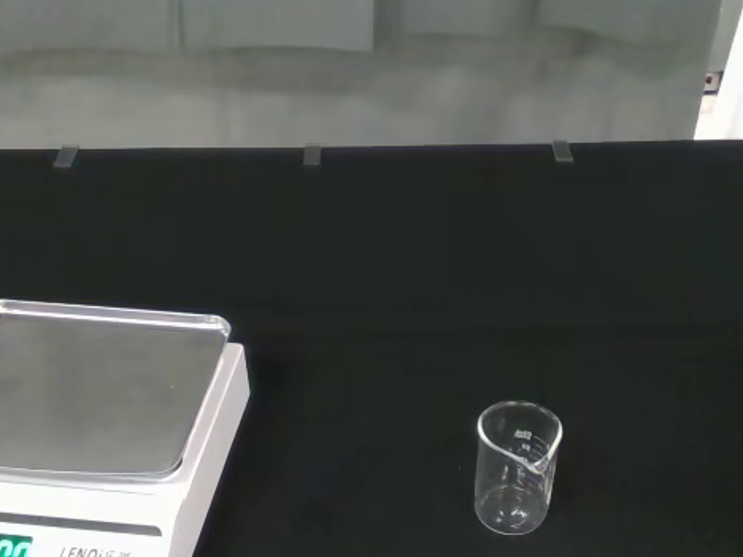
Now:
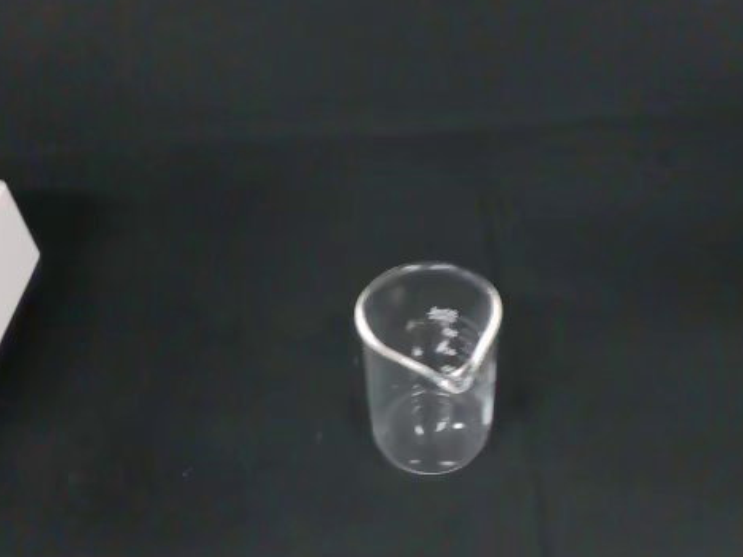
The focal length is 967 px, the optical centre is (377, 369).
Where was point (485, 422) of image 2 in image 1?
[546, 504]
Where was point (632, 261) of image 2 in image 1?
[636, 415]
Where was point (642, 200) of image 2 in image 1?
[641, 379]
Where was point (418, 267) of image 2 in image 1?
[514, 403]
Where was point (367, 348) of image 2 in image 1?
[482, 446]
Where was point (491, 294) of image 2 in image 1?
[557, 421]
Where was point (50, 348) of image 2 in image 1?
[262, 449]
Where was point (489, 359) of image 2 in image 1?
[554, 461]
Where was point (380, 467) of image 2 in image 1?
[480, 529]
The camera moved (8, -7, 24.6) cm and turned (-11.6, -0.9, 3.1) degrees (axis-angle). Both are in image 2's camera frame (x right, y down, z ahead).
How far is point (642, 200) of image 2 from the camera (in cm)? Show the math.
Match in image 1: (641, 379)
Lens distortion: small
Without the rotation = (641, 379) rotated by (11.6, 0.9, -3.1) degrees = (658, 165)
Shift in y = 165 - 200 = -35 px
Pixels from centre = 165 - 369 = -204 px
Depth = (focal length · move down - pixels from centre · move ahead) / shift = (967 · (-7) - (-204) · 24.6) / (-35) = (-6769 - (-5018.4)) / (-35) = -1750.6 / (-35) = 50.0 cm
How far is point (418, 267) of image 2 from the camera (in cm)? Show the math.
Match in image 1: (514, 403)
Lens distortion: small
Without the rotation = (514, 403) rotated by (11.6, 0.9, -3.1) degrees = (528, 198)
Shift in x = 528 - 418 = 110 px
Pixels from centre = 528 - 377 = 151 px
Depth = (focal length · move right - pixels from centre · move ahead) / shift = (967 · 8 - 151 · 24.6) / 110 = (7736 - 3714.6) / 110 = 4021.4 / 110 = 36.6 cm
